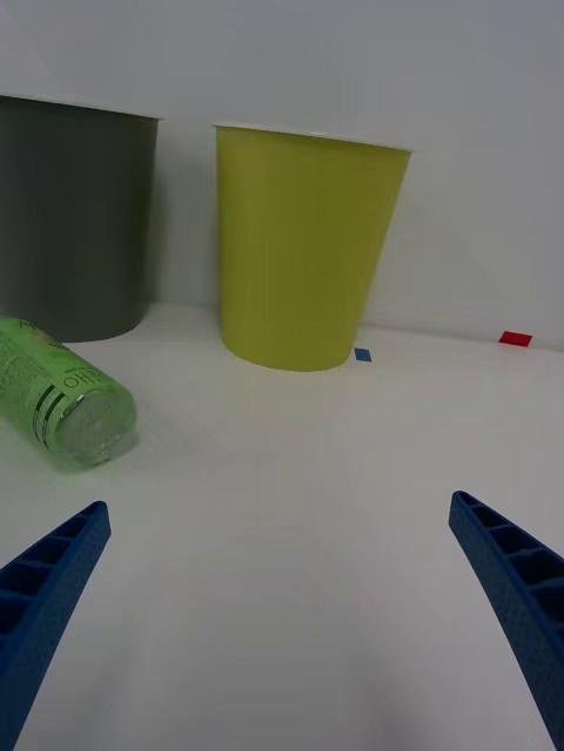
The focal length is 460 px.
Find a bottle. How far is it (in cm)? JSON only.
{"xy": [55, 397], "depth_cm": 29.3}
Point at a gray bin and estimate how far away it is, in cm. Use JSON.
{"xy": [75, 204], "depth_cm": 43.0}
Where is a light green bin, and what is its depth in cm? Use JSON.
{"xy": [300, 243], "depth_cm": 42.7}
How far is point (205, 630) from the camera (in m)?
0.226
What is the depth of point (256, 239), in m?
0.438
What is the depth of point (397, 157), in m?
0.405
